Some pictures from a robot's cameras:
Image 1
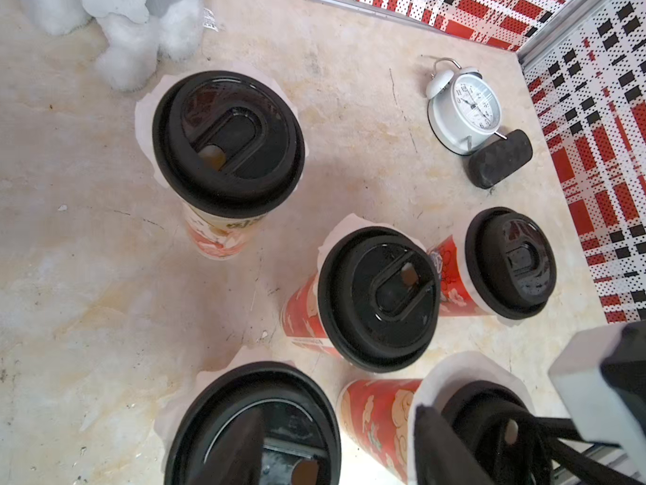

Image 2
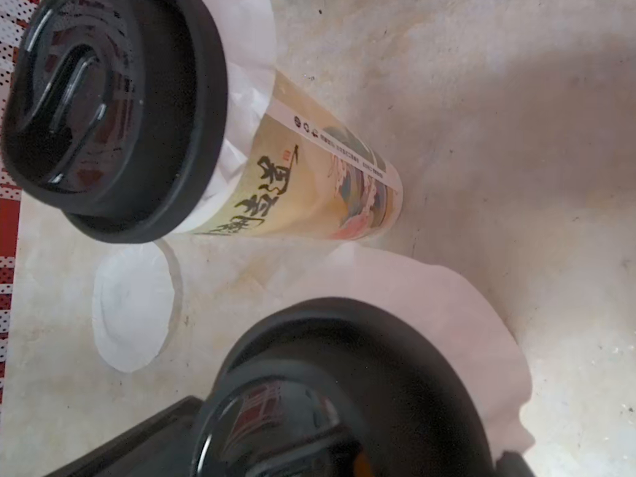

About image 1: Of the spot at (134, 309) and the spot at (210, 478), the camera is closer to the spot at (210, 478).
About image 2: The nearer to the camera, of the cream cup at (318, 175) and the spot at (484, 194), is the cream cup at (318, 175).
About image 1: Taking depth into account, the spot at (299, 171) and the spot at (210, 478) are 16.9 cm apart.
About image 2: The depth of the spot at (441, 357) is 9.0 cm.
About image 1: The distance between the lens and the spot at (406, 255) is 20.6 cm.
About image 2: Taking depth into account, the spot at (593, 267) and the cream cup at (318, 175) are 16.4 cm apart.
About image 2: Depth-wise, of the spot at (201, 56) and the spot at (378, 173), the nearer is the spot at (201, 56).
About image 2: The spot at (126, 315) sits 43.7 cm from the camera.
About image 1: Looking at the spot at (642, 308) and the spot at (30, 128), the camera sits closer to the spot at (30, 128).
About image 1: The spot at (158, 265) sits 32.7 cm from the camera.
